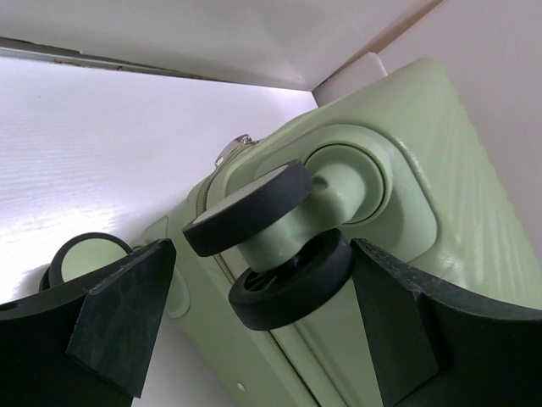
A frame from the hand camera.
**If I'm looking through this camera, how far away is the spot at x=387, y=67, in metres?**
0.675 m

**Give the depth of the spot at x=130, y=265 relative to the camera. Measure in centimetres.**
10.8 cm

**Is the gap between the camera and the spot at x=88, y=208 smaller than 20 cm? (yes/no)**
no

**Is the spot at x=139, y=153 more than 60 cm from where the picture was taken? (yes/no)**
no

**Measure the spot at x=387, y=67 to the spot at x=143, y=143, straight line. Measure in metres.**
0.545 m

